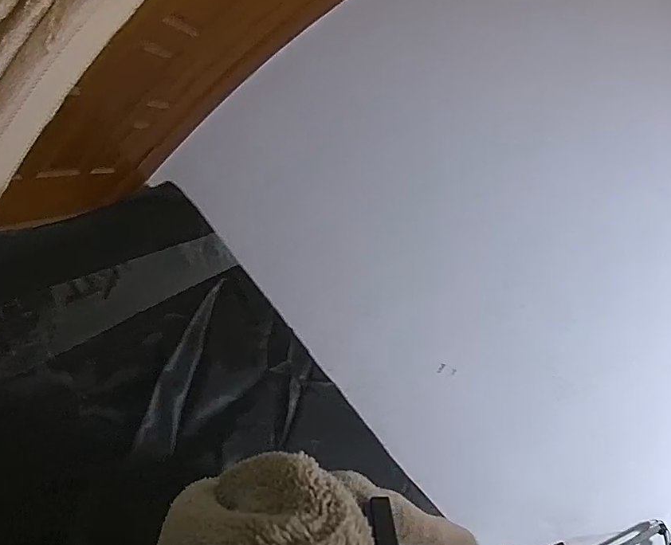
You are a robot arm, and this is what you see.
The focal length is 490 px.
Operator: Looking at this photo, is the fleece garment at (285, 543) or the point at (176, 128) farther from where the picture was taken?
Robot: the point at (176, 128)
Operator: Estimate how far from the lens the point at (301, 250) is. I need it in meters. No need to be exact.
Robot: approximately 1.70 m
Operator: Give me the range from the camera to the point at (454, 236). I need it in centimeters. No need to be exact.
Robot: approximately 162 cm
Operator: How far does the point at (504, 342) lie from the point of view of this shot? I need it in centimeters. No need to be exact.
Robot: approximately 168 cm
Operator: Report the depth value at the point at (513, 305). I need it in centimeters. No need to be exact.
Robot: approximately 164 cm
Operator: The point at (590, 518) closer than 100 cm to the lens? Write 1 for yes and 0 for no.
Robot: 0
